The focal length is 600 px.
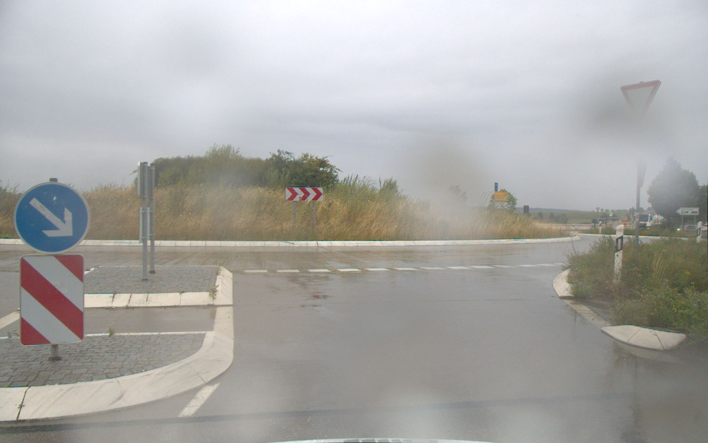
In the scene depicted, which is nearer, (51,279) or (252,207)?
(51,279)

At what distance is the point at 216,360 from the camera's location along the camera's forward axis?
5678 mm

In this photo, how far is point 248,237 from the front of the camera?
22.1 meters

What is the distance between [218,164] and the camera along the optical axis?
37.8 m

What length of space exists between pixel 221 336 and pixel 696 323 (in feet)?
18.1

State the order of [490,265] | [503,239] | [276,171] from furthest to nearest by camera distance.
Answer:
1. [276,171]
2. [503,239]
3. [490,265]

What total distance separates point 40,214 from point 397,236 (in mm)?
19255

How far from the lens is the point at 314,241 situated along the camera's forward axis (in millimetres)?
21474

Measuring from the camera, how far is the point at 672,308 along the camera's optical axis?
736 cm

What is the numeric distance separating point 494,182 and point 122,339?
204 feet

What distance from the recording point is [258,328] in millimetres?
7725

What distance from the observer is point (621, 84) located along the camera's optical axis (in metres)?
11.3

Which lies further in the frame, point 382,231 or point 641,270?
point 382,231

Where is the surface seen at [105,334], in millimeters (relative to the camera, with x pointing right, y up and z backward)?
(-2277, -996, -5335)

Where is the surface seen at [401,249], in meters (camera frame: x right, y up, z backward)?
(1.58, -1.14, -22.63)

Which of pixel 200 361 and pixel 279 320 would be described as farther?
pixel 279 320

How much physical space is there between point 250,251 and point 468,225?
39.0 feet

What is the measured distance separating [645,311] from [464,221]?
21.2 meters

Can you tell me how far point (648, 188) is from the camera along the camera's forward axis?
56441mm

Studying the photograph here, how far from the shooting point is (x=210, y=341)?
618 cm

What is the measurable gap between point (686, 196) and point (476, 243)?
38758 mm

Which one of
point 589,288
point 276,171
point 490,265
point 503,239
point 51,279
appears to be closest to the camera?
point 51,279

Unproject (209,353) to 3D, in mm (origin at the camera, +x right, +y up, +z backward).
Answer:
(-1443, -1238, -5722)
